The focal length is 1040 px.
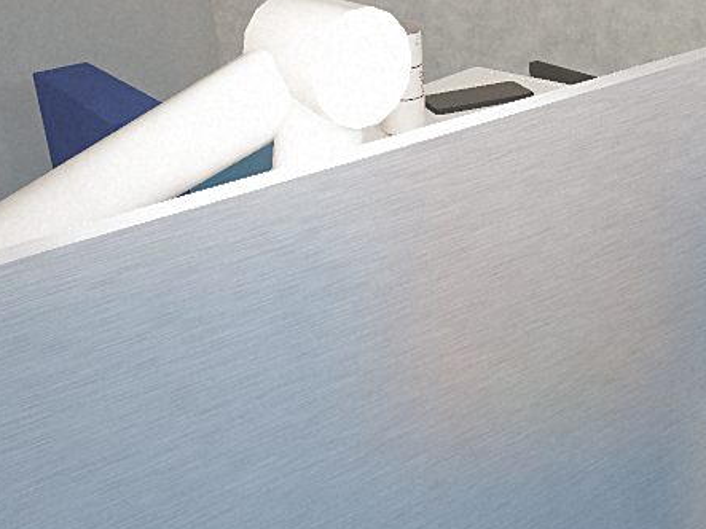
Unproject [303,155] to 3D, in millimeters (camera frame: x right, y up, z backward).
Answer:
(-39, 86, -823)

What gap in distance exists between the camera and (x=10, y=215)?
89.8 cm

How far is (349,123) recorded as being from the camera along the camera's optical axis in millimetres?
802

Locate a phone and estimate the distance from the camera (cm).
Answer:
(475, 97), 138.5 cm

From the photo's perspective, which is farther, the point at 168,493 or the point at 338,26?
the point at 338,26

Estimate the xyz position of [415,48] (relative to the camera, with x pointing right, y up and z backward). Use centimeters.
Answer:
(7.4, 25.9, -124.0)

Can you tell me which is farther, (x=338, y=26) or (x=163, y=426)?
(x=338, y=26)

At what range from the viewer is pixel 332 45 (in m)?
0.77

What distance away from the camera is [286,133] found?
827mm

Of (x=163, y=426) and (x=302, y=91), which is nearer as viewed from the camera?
(x=163, y=426)

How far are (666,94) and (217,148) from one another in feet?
1.17

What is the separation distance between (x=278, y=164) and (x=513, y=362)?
0.24m

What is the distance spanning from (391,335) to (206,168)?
244mm

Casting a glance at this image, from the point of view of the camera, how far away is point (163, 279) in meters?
0.60

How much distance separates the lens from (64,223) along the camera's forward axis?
2.900 ft

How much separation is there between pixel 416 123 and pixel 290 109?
48.1 cm

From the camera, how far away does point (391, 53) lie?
0.80 meters

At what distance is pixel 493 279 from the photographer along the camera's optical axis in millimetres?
744
